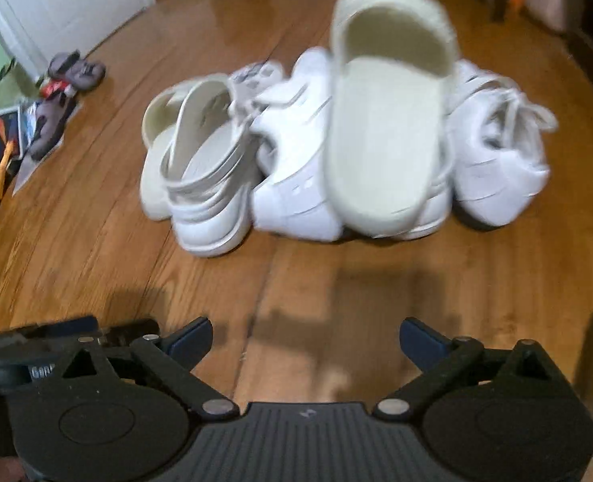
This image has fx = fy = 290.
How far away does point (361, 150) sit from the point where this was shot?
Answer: 189 millimetres
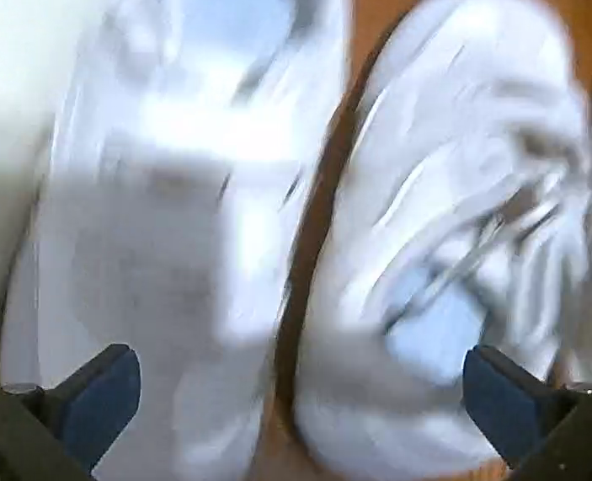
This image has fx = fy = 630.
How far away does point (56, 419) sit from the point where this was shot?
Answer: 100 millimetres
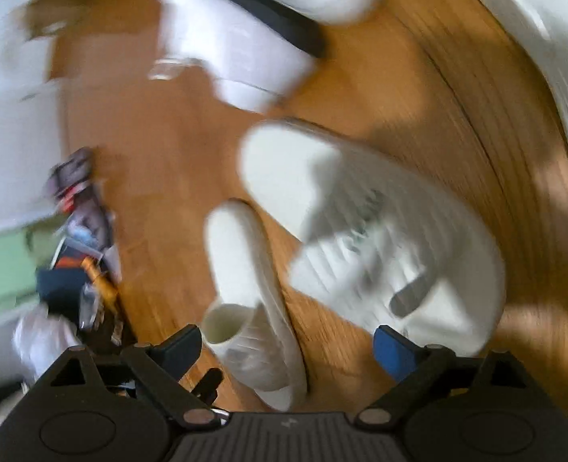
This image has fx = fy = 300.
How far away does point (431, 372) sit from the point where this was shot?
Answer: 70 millimetres
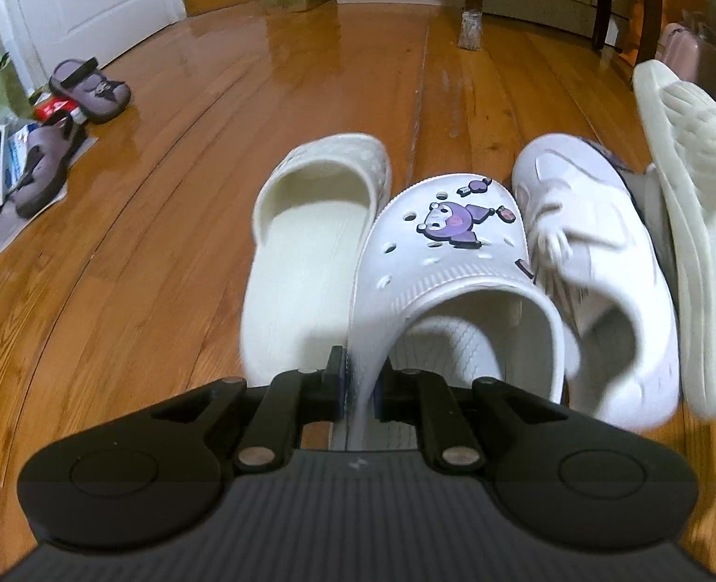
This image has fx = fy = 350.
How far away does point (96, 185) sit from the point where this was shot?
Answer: 393 millimetres
